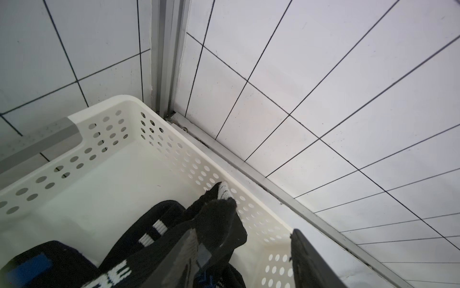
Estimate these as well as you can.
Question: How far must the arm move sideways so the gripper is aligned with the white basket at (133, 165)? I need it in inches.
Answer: My estimate is 6.1 inches to the left.

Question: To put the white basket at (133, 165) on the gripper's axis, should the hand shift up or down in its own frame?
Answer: The gripper should go down.

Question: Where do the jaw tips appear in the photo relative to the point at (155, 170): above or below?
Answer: The jaw tips appear below the point at (155, 170) in the photo.

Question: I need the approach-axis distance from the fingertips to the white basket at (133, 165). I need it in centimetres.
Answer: Approximately 13.7 centimetres.

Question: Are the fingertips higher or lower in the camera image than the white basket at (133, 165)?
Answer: In the camera image, the fingertips appear lower than the white basket at (133, 165).

